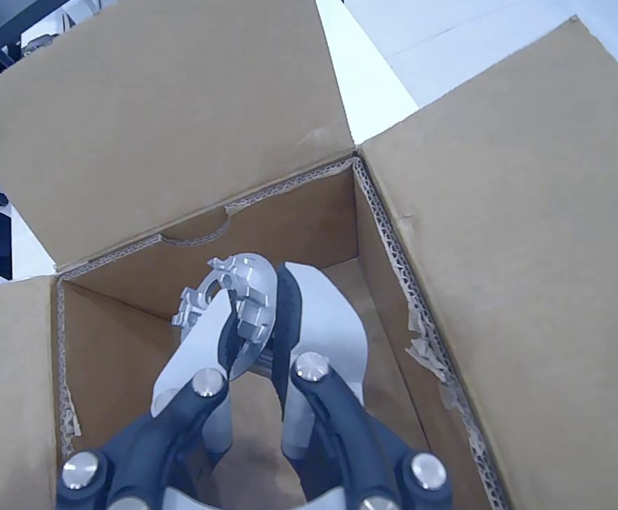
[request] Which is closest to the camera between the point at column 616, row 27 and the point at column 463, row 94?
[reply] The point at column 463, row 94
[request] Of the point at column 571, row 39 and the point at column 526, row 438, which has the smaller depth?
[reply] The point at column 526, row 438
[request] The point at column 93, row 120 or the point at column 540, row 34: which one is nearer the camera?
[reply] The point at column 93, row 120
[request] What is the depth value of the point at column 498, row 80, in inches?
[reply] 7 inches
